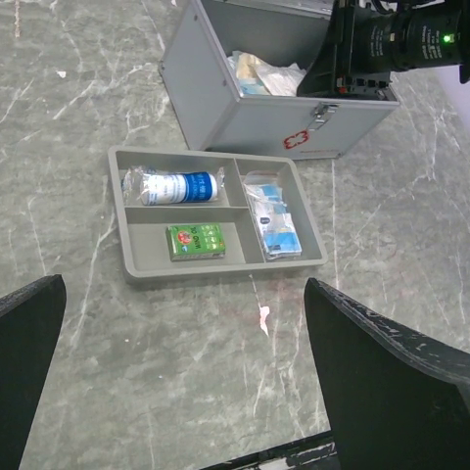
Q1. Left or right of the gripper: the small white scrap at (263,308)?
A1. Right.

Q2. Say whether the green box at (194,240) is less than 10 cm from the pincer tips. Reply YES or NO.
A2. NO.

